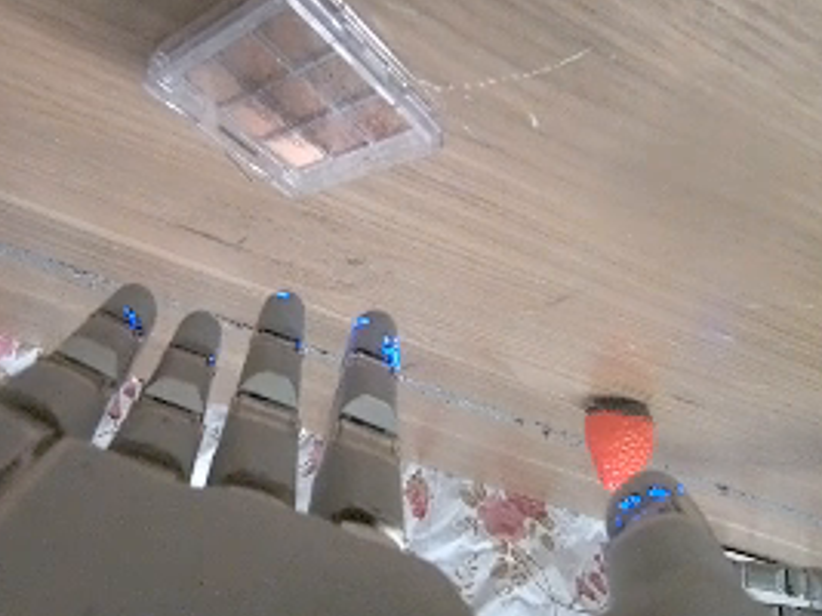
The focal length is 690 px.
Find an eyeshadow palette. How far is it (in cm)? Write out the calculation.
Pixel: (278, 72)
Edge pixels: (216, 12), (363, 171)
Size in the image = sqrt((363 - 216)^2 + (171 - 12)^2) = 217 px
Physical size: about 6.9 cm
Depth = focal length * physical size / size in the image = 690 * 6.9 / 217 = 21.9 cm
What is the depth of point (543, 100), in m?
0.204
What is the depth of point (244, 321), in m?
0.455
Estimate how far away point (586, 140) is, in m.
0.216
